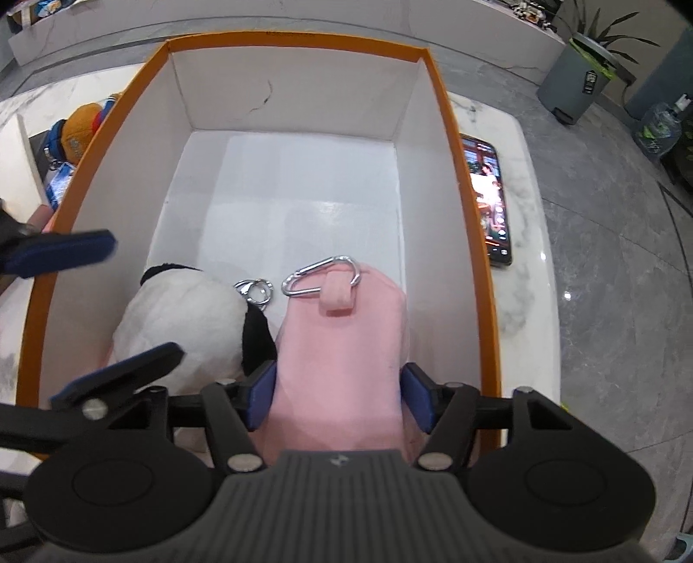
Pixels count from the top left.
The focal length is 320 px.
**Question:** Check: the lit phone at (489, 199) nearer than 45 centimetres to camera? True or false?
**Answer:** True.

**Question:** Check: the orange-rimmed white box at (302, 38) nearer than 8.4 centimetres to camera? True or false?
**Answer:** False.

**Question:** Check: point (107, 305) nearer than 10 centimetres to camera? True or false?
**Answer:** False.

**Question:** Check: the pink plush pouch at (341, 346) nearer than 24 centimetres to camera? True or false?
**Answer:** True.

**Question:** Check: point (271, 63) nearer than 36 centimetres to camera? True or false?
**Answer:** True.

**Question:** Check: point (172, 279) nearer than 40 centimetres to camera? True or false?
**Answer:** True.

